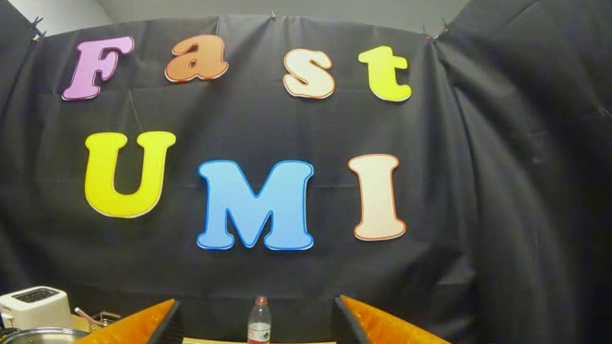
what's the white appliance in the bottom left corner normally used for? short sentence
It looks like a toaster, which is normally used for browning slices of bread.
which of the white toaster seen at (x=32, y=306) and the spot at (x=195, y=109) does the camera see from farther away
spot at (x=195, y=109)
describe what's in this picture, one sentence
A gripper with two orange fingers faces a black cloth backdrop with colorful letters spelling "Fast UMI", with a bottle, a white appliance and part of a metal pan along the bottom edge.
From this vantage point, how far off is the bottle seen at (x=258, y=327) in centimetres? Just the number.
65.6
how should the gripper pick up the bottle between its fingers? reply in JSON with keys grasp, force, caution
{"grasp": "close both fingers around the sides of the body", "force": "light to moderate", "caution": "keep it upright and don't squeeze hard enough to dent it"}
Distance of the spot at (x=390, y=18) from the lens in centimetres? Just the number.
242.6
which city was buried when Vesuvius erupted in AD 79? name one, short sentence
Pompeii was buried by the eruption of Vesuvius in AD 79.
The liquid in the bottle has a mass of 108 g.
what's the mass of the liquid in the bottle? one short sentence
The liquid in the bottle has a mass of 108 g.
